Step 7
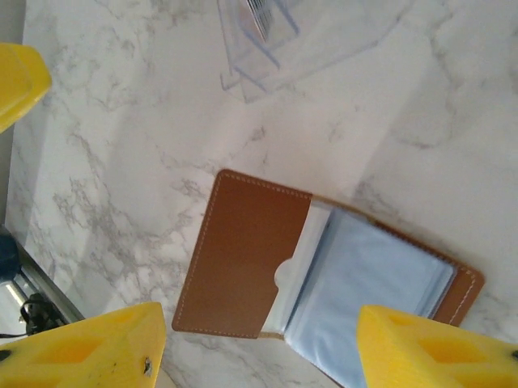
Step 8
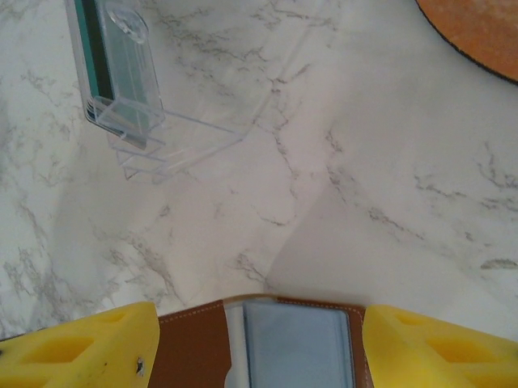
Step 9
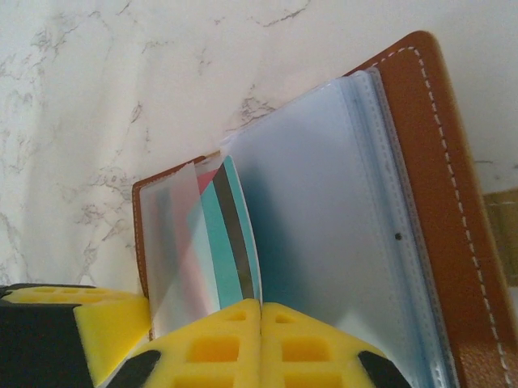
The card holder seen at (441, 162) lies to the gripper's right.
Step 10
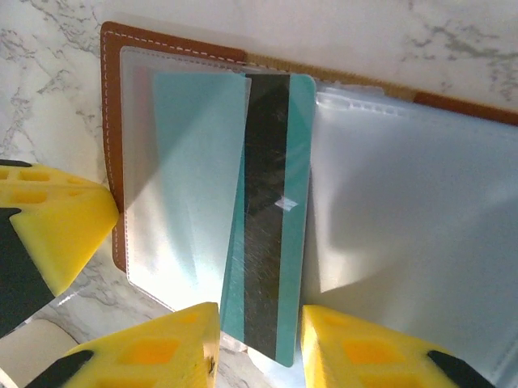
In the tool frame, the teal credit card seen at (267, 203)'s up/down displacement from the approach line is 34 millimetres up.
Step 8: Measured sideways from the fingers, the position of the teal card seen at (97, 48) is 87 millimetres to the left.
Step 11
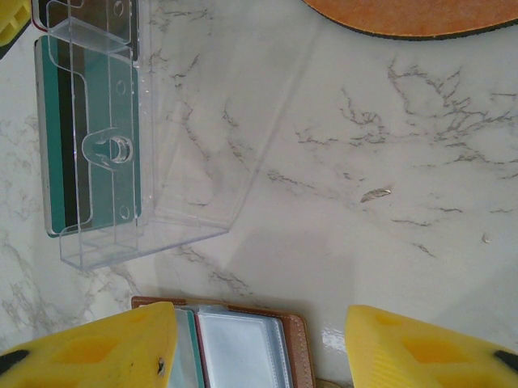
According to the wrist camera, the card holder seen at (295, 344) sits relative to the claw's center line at 79 millimetres down.
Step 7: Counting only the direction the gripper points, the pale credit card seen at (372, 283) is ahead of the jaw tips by 74 millimetres.
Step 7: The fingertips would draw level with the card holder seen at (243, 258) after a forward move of 82 millimetres.
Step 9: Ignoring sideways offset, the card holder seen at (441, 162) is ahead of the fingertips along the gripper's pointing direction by 6 millimetres.
